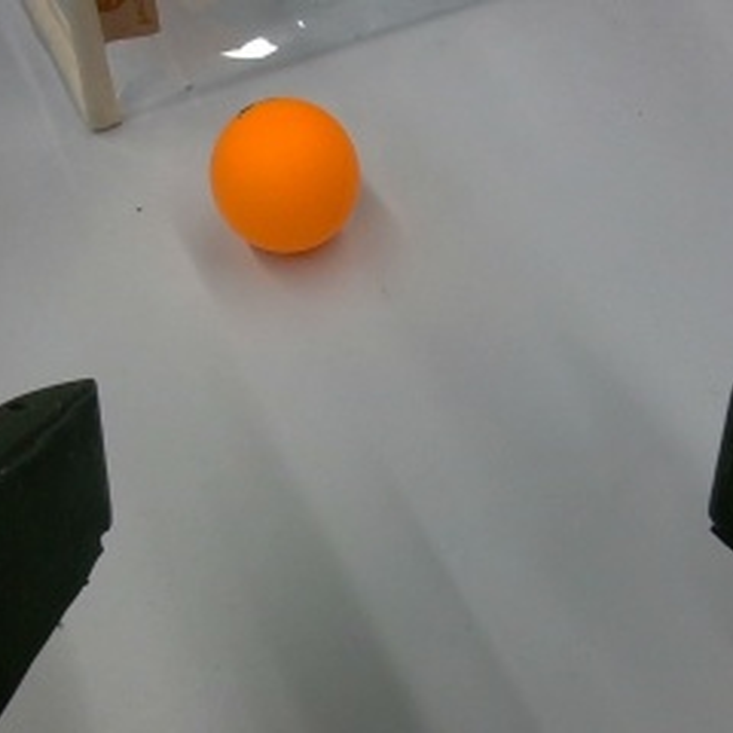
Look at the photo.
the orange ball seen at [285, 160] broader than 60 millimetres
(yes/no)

no

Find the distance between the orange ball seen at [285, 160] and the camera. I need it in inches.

6.4 inches, roughly.

